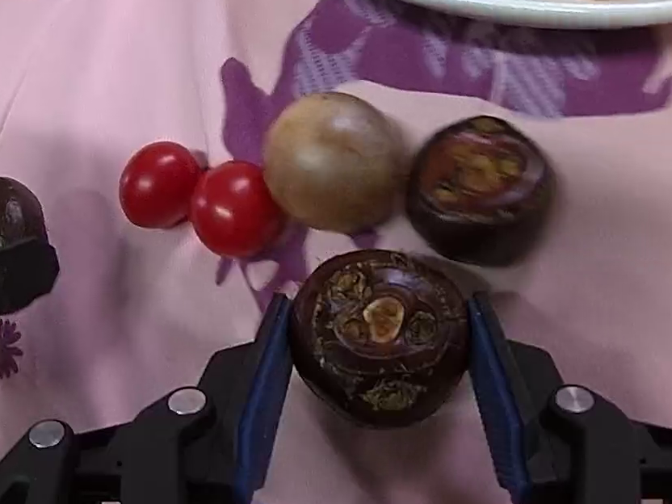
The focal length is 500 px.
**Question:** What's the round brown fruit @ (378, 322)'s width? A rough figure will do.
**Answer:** ~0.04 metres

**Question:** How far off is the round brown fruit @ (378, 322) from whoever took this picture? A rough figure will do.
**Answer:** ~0.11 metres

